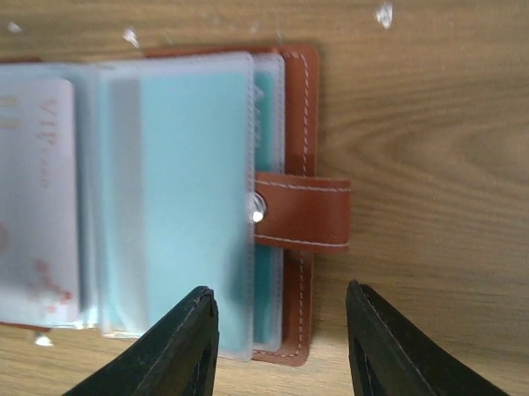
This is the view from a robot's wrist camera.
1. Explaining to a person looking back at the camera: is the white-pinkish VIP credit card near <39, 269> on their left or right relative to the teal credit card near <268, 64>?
Right
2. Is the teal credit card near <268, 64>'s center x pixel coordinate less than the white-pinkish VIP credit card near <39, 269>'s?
No
